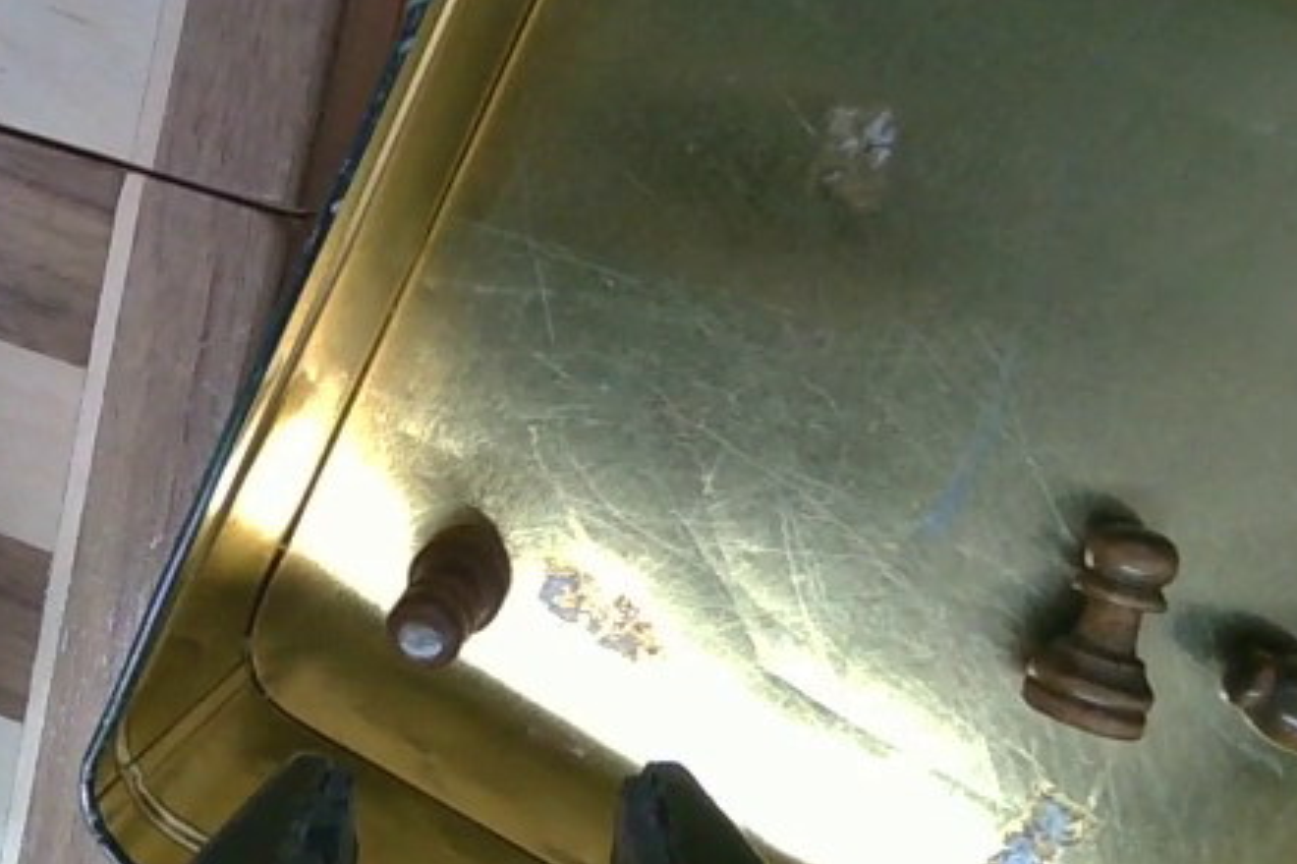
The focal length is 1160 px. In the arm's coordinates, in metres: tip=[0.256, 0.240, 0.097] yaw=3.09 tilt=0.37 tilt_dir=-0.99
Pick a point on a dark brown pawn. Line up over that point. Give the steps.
Dark brown pawn: at (1086, 676)
Going straight down, the gripper lands at: (622, 530)
Offset right in the image ≈ 0.064 m
Offset up in the image ≈ -0.014 m
Image right, in the arm's axes = (cos(yaw), sin(yaw)) = (cos(3.09), sin(3.09)) = (-0.999, 0.052)
Image up, in the arm's axes = (-sin(yaw), cos(yaw)) = (-0.052, -0.999)
Move = offset right · image right + offset up · image up = 0.064 · (-0.999, 0.052) + (-0.014) · (-0.052, -0.999) = (-0.063, 0.017) m
New position = tip + move = (0.256, 0.240) + (-0.063, 0.017) = (0.193, 0.257) m
Distance to move = √((-0.063)² + 0.017²) = 0.065 m
Lined up to begin with (within 0.02 m)? 0.065 ≥ 0.02, so no
